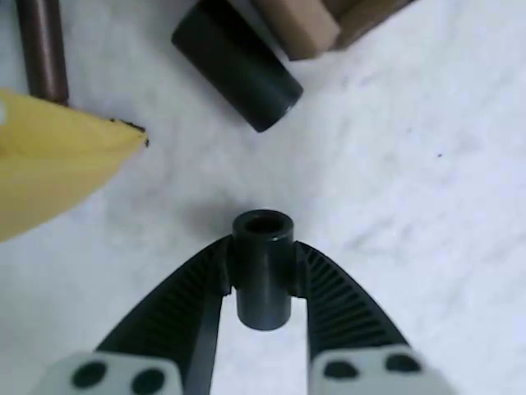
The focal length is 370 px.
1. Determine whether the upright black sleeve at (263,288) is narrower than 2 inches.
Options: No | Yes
Yes
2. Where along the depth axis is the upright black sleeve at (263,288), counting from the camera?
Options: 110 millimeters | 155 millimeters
110 millimeters
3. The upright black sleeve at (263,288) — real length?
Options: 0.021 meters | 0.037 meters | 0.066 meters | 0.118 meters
0.037 meters
